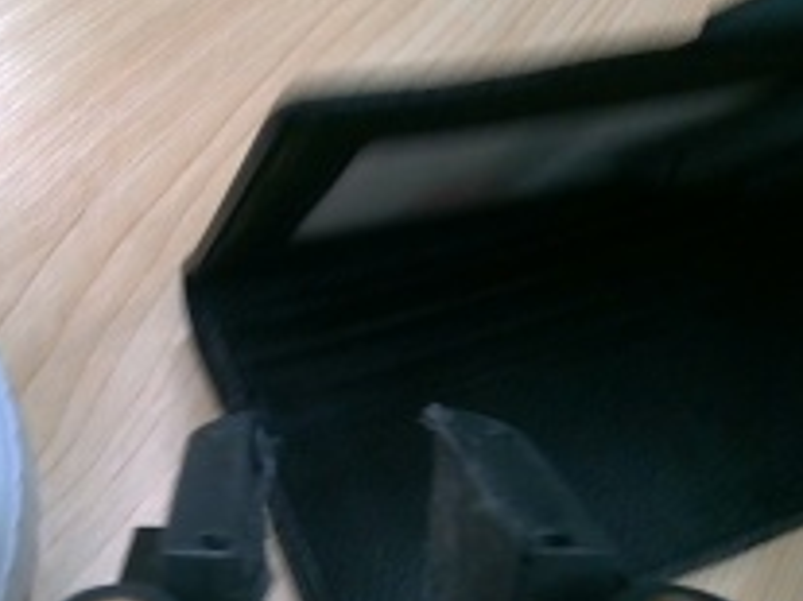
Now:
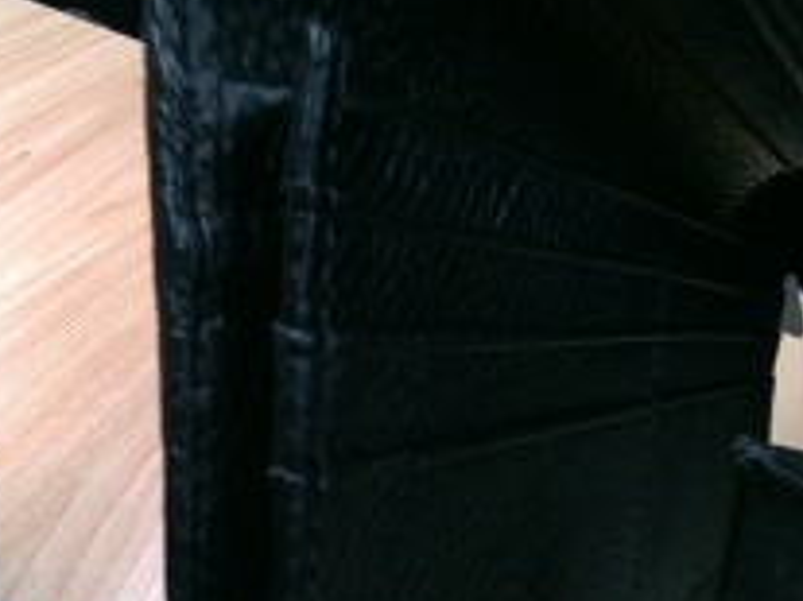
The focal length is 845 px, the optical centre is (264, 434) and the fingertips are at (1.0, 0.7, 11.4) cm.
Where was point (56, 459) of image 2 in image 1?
[69, 160]
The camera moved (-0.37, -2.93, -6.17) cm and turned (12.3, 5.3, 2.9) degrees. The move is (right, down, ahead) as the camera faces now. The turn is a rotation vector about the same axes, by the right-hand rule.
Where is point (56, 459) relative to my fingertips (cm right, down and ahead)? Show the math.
Same point in image 1: (69, 160)
Lens distortion: small
Corrected for the turn = (69, 160) rotated by (-12.3, -5.3, -2.9) degrees = (-14, 358)
Parallax in y = 358 - 459 = -101 px
Pixels from centre = 358 - 434 = -76 px
Depth = (focal length * move down - pixels from centre * move ahead) / parallax = (845 * (-2.93) - (-76) * (-6.17)) / (-101) = (-2475.85 - 468.92) / (-101) = -2944.77 / (-101) = 29.2 cm
Right of the camera = (x - centre x) * depth / focal length = (56 - 264) * 29.2 / 845 = -7.2 cm
Down from the camera = (y - centre y) * depth / focal length = (459 - 434) * 29.2 / 845 = 0.9 cm
Offset = (right, down, depth) - fingertips = (-7.2, 0.9, 29.2) - (1.0, 0.7, 11.4) = (-8.2, 0.2, 17.8) cm
Would the fingertips close on that exact spot? no
